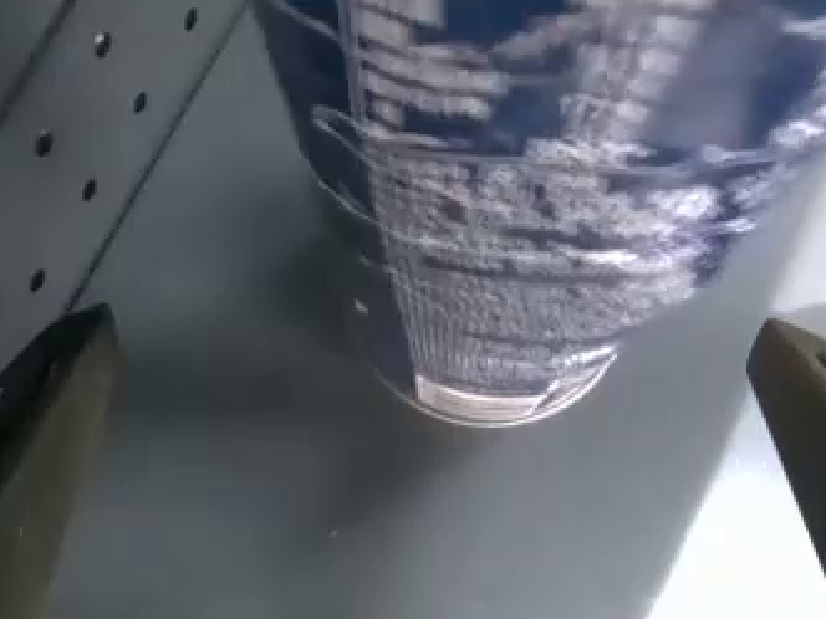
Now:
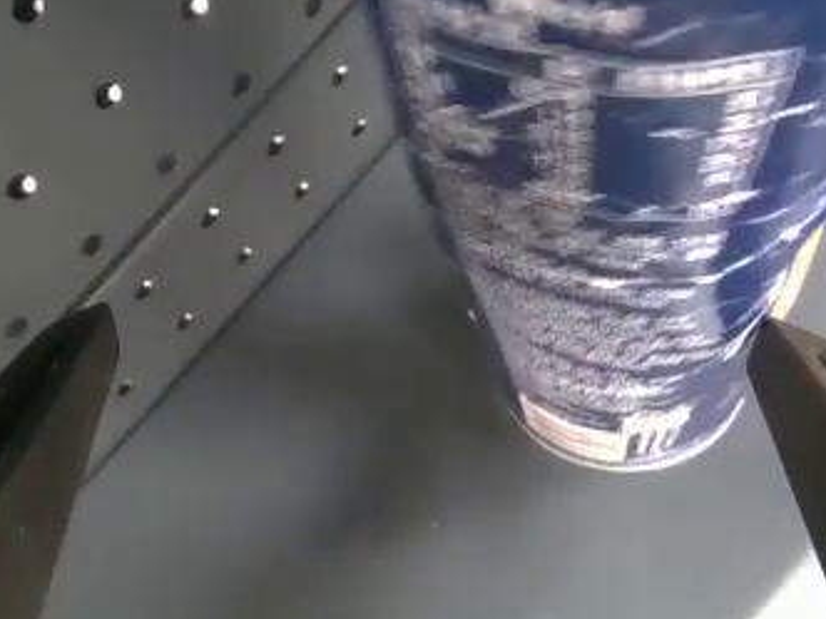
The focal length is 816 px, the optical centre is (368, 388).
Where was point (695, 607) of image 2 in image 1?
[623, 552]
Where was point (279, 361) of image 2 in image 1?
[107, 395]
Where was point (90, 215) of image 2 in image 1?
out of view
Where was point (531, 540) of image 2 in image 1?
[440, 526]
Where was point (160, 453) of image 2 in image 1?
out of view
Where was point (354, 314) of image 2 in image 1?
[182, 320]
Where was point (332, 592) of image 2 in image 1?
out of view
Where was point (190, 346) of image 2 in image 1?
out of view
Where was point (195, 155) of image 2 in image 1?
out of view
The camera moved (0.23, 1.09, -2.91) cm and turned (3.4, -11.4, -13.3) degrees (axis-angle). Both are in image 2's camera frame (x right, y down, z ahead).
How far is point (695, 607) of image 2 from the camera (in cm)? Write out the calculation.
Same point in image 1: (623, 552)
Lens distortion: small
With the camera's turn undone = (623, 552) rotated by (-3.4, 11.4, 13.3) degrees = (763, 699)
Parallax in y = 699 - 607 = 92 px
Pixels from centre = 699 - 388 = 311 px
Depth = (focal length * move down - pixels from centre * move ahead) / parallax = (816 * 1.09 - 311 * (-2.91)) / 92 = (889.44 - (-905.01)) / 92 = 1794.45 / 92 = 19.5 cm
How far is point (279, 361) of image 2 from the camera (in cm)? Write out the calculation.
Same point in image 1: (107, 395)
Lens distortion: small
With the camera's turn undone = (107, 395) rotated by (-3.4, 11.4, 13.3) degrees = (276, 402)
Parallax in y = 402 - 361 = 41 px
Pixels from centre = 402 - 388 = 14 px
Depth = (focal length * move down - pixels from centre * move ahead) / parallax = (816 * 1.09 - 14 * (-2.91)) / 41 = (889.44 - (-40.74)) / 41 = 930.18 / 41 = 22.7 cm
